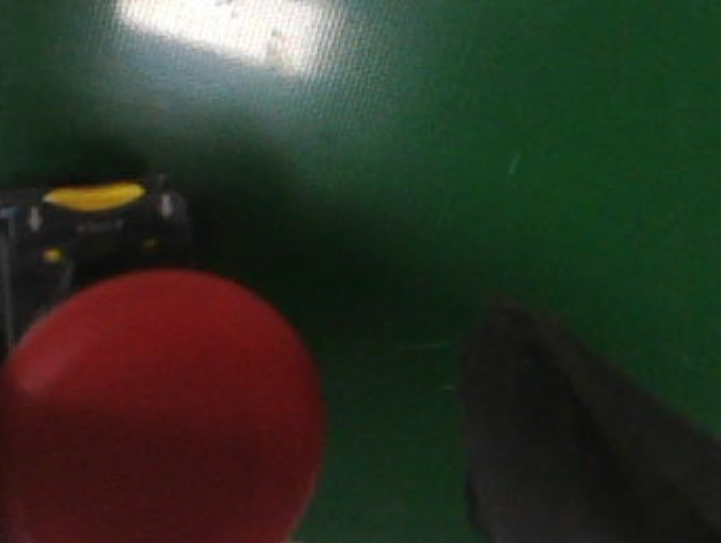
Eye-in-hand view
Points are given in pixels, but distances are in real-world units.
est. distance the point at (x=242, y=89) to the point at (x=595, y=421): 10 cm
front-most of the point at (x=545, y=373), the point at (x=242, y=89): The point at (x=545, y=373)
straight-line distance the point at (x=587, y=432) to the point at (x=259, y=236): 10 cm
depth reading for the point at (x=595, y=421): 10 cm
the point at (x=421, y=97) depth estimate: 19 cm
